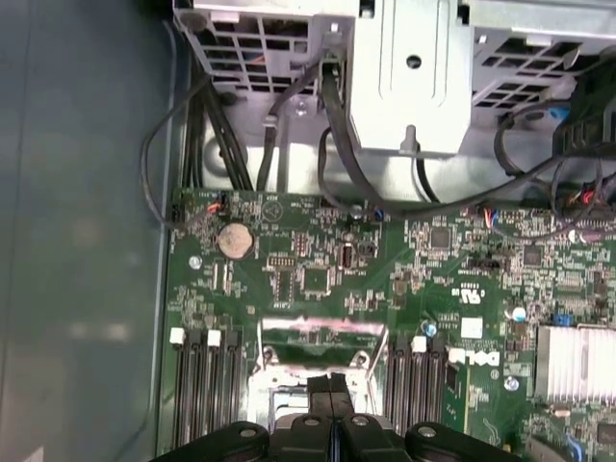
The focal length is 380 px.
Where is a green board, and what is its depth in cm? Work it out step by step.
Position in the image: (320, 284)
Opposite edges: (166, 320), (536, 327)
Size in pixels = sqrt((536 - 166)^2 + (327 - 320)^2) = 370 px
Actual size: about 22.4 cm
Distance from the camera = focal length * actual size / size in pixels = 380 * 22.4 / 370 = 23.0 cm
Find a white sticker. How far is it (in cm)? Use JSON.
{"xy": [472, 329], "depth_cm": 23.0}
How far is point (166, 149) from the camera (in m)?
0.219
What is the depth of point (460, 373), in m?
0.205
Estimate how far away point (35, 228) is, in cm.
11.5
